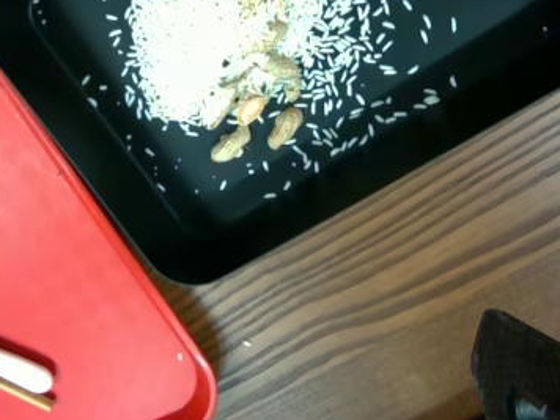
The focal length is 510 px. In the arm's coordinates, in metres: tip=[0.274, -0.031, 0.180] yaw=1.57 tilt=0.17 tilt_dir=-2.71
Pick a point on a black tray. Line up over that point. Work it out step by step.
Black tray: at (556, 5)
Spot straight below the gripper: (254, 118)
Offset right in the image ≈ 0.146 m
Offset up in the image ≈ 0.058 m
Image right, in the arm's axes = (cos(yaw), sin(yaw)) = (cos(1.57), sin(1.57)) = (0.001, 1.000)
Image up, in the arm's axes = (-sin(yaw), cos(yaw)) = (-1.000, 0.001)
Move = offset right × image right + offset up × image up = 0.146 × (0.001, 1.000) + 0.058 × (-1.000, 0.001) = (-0.058, 0.146) m
Goal = tip + move = (0.274, -0.031) + (-0.058, 0.146) = (0.216, 0.115) m
Length of the move = √((-0.058)² + 0.146²) = 0.157 m
Lined up before the move (within 0.02 m)? 0.157 ≥ 0.02, so no
